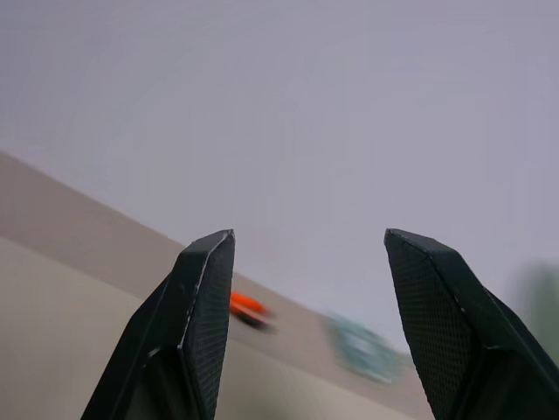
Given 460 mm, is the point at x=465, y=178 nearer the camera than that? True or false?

false

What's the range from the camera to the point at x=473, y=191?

783 mm

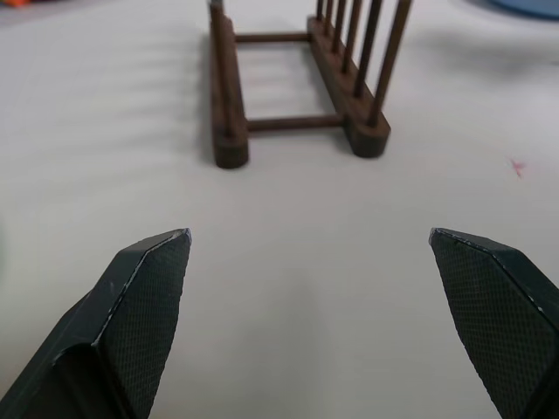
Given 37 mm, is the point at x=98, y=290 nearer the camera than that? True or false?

false

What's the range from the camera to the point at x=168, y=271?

85 mm

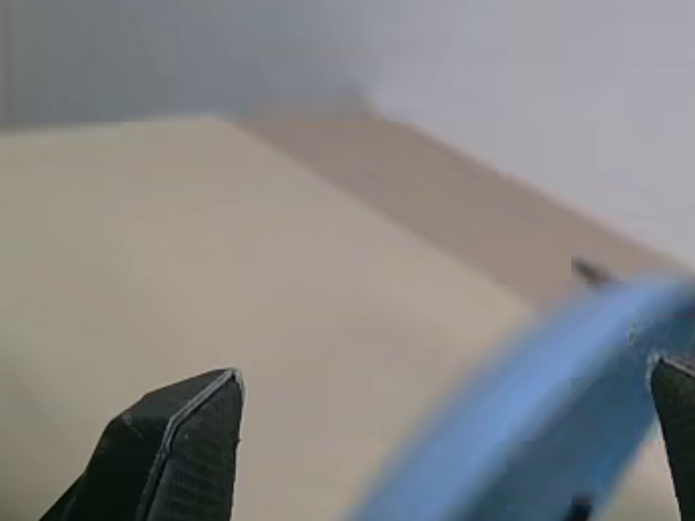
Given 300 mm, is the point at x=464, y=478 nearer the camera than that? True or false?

true

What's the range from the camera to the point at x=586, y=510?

268 mm

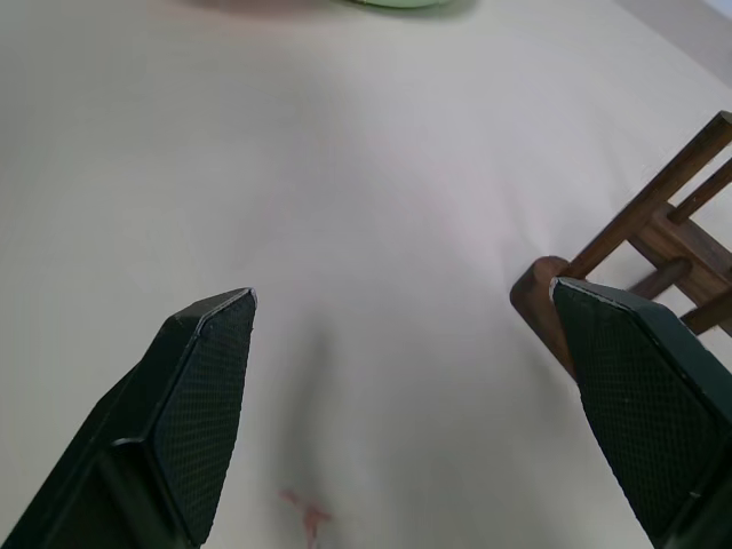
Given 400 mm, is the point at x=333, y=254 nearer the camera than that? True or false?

true

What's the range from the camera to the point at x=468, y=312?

184 mm

